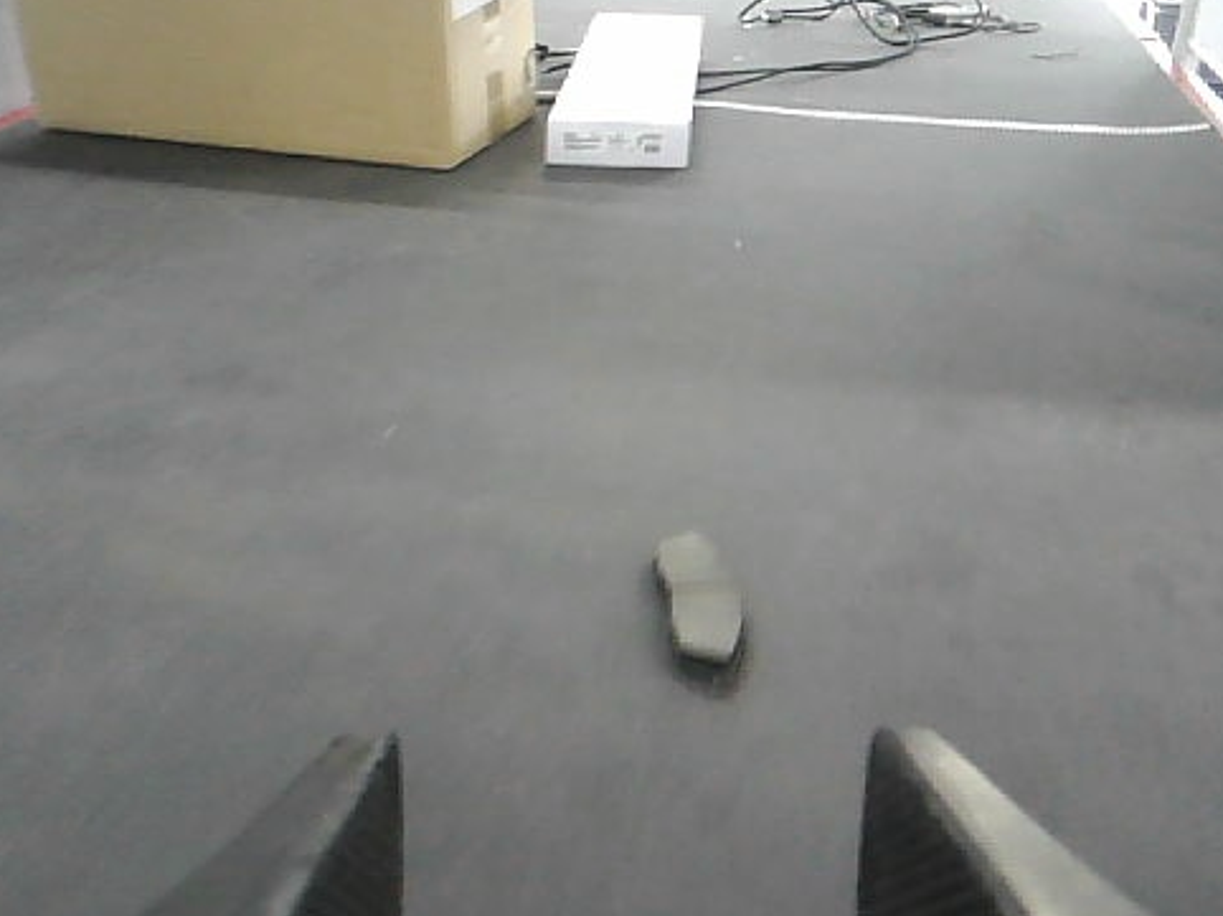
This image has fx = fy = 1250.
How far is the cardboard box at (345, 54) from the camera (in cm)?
122.8
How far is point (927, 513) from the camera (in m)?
0.651
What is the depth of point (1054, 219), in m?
1.089
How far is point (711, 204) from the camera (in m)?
1.120
